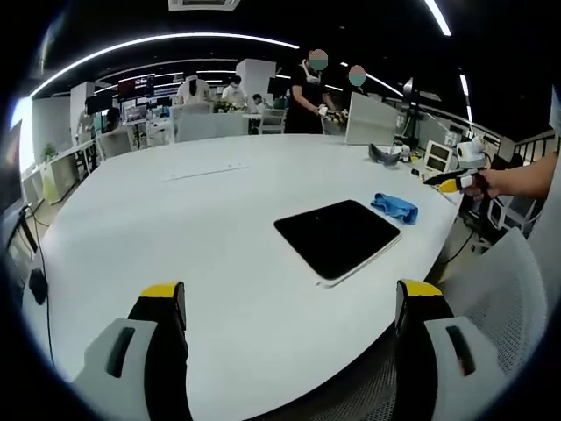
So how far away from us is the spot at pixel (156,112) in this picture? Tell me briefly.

Around 3088 mm.

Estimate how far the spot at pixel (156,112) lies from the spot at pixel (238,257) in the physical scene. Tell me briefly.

Roughly 4827 mm.

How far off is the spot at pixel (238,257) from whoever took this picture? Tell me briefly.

284 mm, roughly.

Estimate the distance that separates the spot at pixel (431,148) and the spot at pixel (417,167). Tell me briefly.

Roughly 179 mm.

